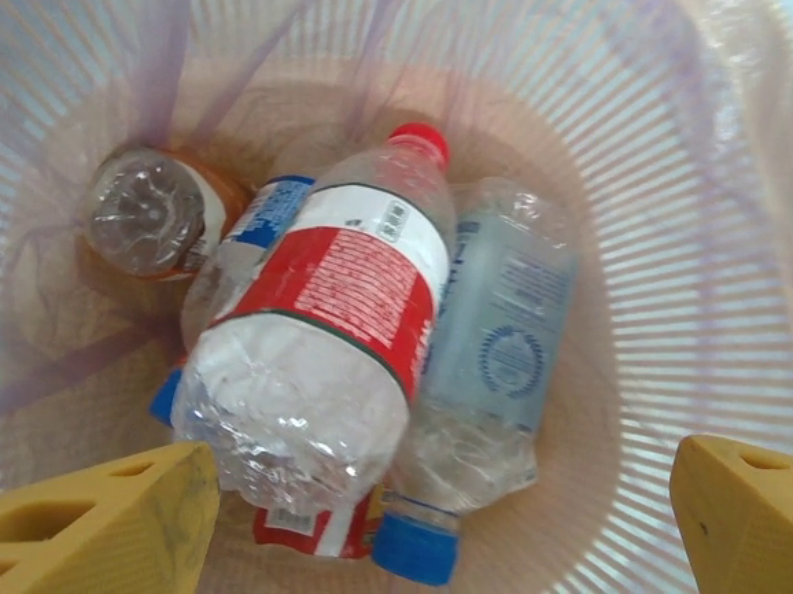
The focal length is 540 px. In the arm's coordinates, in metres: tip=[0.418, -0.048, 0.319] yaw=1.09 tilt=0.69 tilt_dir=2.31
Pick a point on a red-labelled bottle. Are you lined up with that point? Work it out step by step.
Red-labelled bottle: at (343, 320)
Spot straight below the gripper: (391, 434)
Error right in the image ~ -0.013 m
Error up in the image ~ 0.030 m
Image right, in the arm's axes = (cos(yaw), sin(yaw)) = (cos(1.09), sin(1.09)) = (0.462, 0.887)
Image up, in the arm's axes = (-sin(yaw), cos(yaw)) = (-0.887, 0.462)
Move = error right * image right + error up * image up = -0.013 * (0.462, 0.887) + 0.030 * (-0.887, 0.462) = (-0.033, 0.002) m
Goal = tip + move = (0.418, -0.048) + (-0.033, 0.002) = (0.385, -0.046) m
Length of the move = sqrt((-0.033)**2 + 0.002**2) = 0.033 m
Lined up (within 0.02 m)? 0.033 >= 0.02, so no
